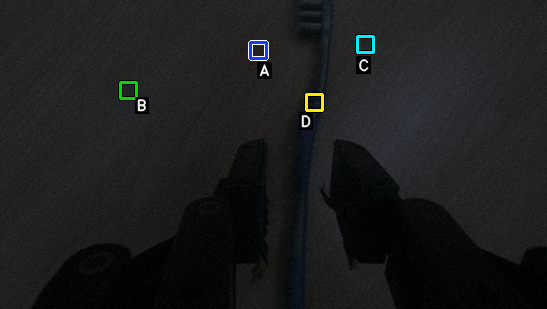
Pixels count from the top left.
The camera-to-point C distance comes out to 15 cm.
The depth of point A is 14 cm.
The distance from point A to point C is 6 cm.
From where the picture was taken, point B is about 14 cm away.
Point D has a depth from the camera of 14 cm.
